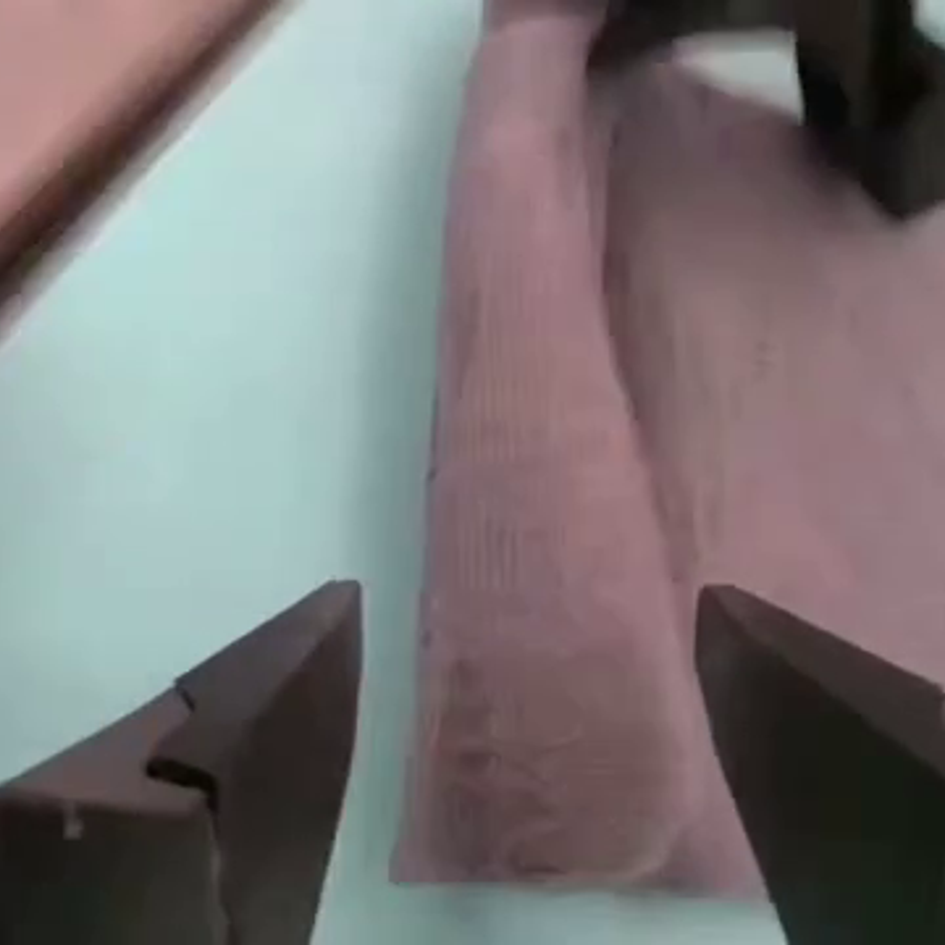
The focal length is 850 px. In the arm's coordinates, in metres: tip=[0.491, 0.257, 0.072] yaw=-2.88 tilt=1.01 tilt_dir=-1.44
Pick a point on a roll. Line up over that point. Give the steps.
Roll: pixel (523, 710)
Spot straight below the gripper: (450, 732)
Error right in the image: about 0.011 m
Error up in the image: about 0.003 m
Image right, in the arm's axes = (cos(yaw), sin(yaw)) = (cos(-2.88), sin(-2.88)) = (-0.966, -0.259)
Image up, in the arm's axes = (-sin(yaw), cos(yaw)) = (0.259, -0.966)
Move = error right * image right + error up * image up = 0.011 * (-0.966, -0.259) + 0.003 * (0.259, -0.966) = (-0.010, -0.006) m
New position = tip + move = (0.491, 0.257) + (-0.010, -0.006) = (0.481, 0.251) m
Distance to move = sqrt((-0.010)^2 + (-0.006)^2) = 0.012 m
Already lined up (within 0.02 m)? 0.012 < 0.02, so yes
